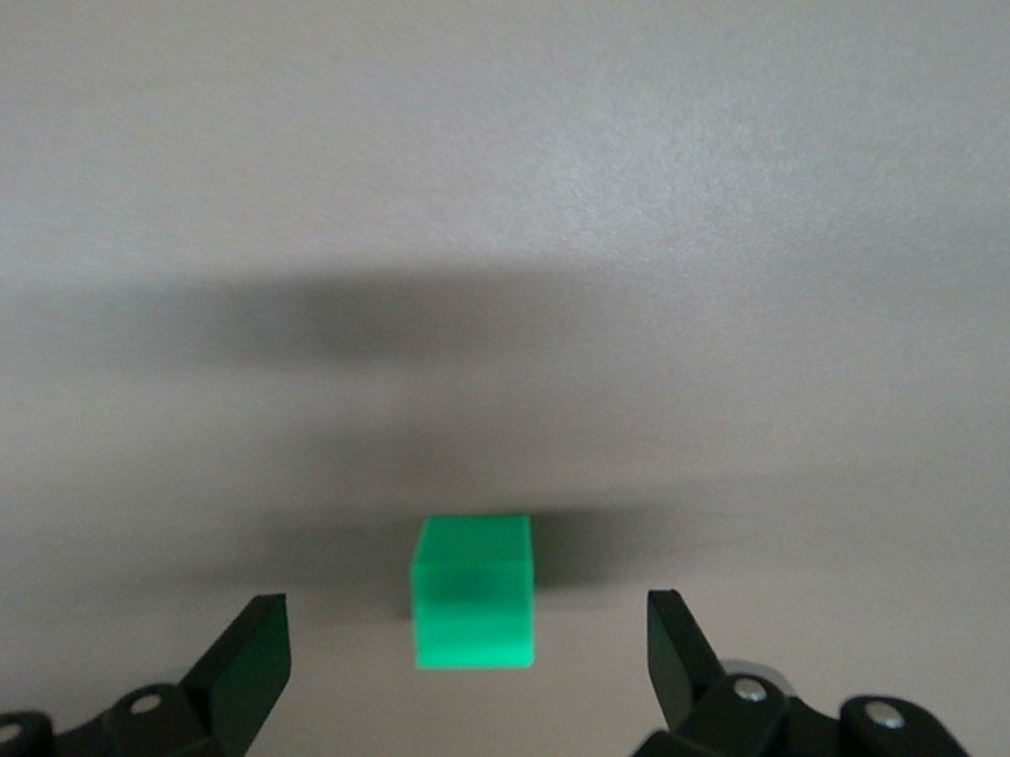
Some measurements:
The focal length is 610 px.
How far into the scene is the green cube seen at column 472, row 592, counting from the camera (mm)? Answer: 174
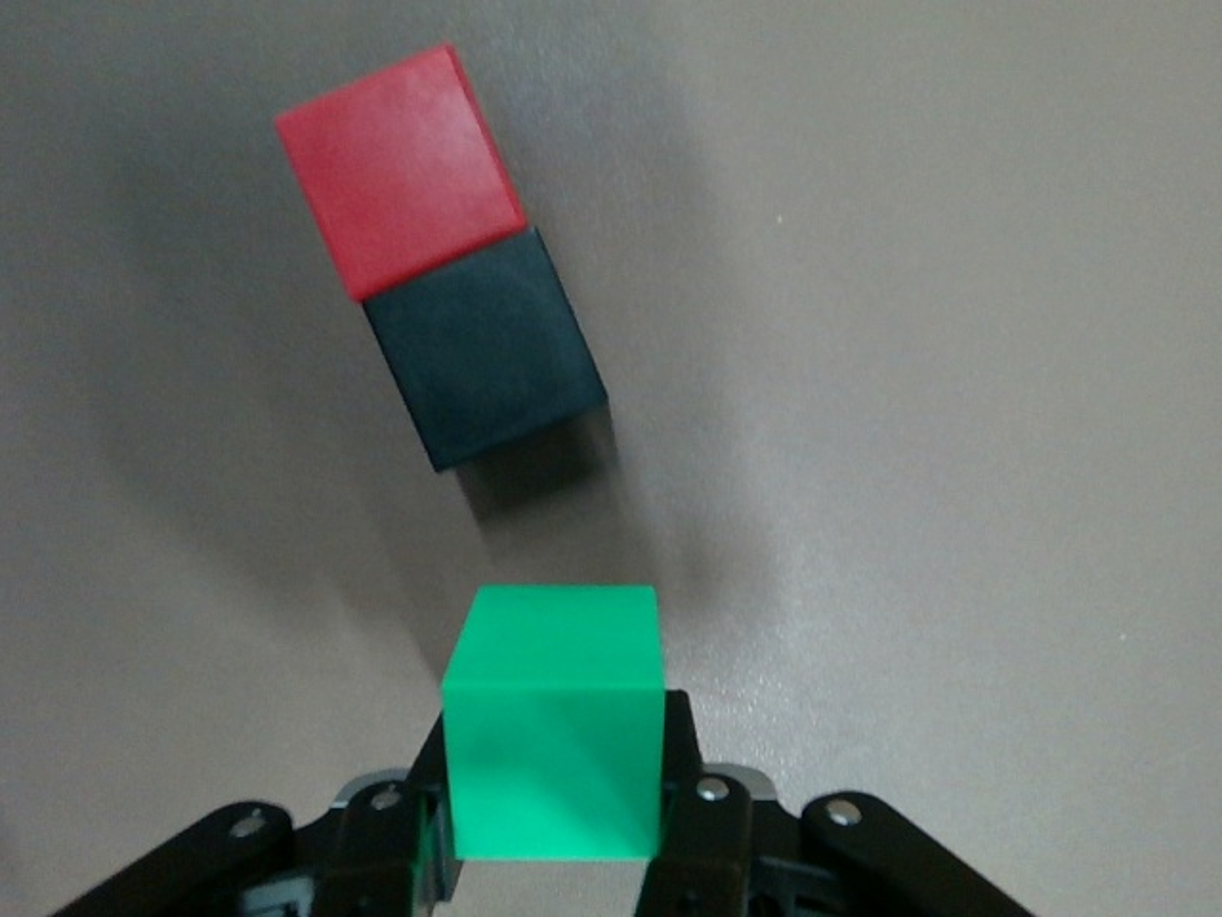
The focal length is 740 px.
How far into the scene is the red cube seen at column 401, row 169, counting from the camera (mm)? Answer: 119
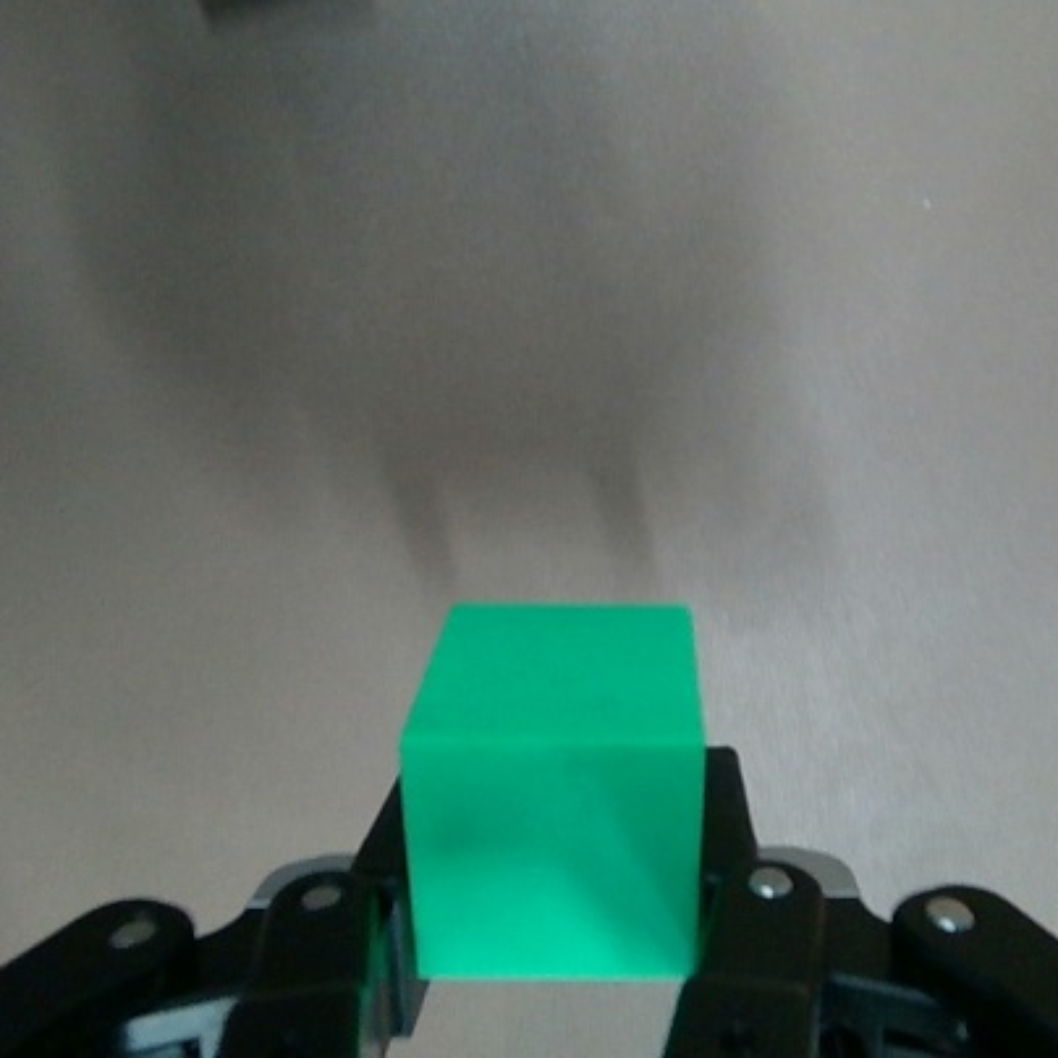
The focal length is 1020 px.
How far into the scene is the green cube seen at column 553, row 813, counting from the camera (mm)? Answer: 113
